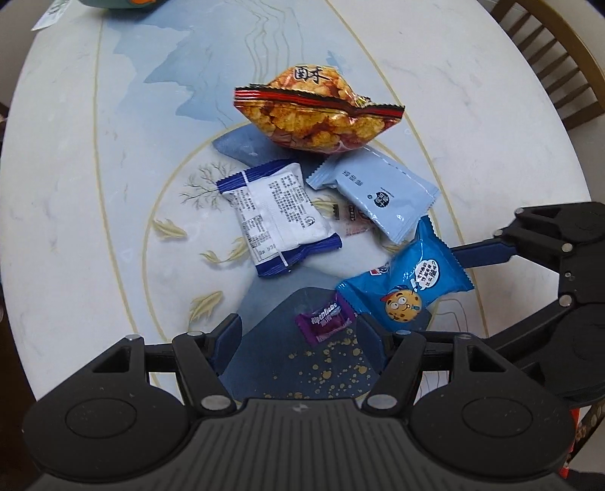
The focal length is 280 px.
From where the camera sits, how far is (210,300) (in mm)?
209

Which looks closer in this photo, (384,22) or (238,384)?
(238,384)

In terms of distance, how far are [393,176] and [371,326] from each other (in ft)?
0.407

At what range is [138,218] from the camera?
21.0 centimetres

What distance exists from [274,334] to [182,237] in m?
0.104

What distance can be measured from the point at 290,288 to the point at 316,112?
0.126 metres

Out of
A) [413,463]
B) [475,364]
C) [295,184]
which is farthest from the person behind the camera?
[295,184]

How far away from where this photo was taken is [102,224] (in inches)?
8.16

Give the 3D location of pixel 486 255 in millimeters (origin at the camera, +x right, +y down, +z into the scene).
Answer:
(127, 2, 164)

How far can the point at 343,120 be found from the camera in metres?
0.163

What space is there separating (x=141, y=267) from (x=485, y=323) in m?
0.309

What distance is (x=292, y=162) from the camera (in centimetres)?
20.3

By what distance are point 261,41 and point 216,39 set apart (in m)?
0.051

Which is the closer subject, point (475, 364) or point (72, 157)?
point (475, 364)

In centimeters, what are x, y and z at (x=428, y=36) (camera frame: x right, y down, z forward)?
(16.0, -26.9, 24.8)

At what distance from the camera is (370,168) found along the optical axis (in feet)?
0.661

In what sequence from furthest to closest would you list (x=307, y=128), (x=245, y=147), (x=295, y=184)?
(x=245, y=147)
(x=295, y=184)
(x=307, y=128)

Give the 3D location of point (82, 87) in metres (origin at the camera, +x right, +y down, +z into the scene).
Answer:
(-0.256, -0.195, 0.216)

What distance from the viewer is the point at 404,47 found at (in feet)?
0.798

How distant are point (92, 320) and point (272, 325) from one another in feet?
0.540

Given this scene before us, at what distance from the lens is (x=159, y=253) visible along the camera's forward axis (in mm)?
209

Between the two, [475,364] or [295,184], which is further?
[295,184]

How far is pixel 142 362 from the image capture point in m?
0.075
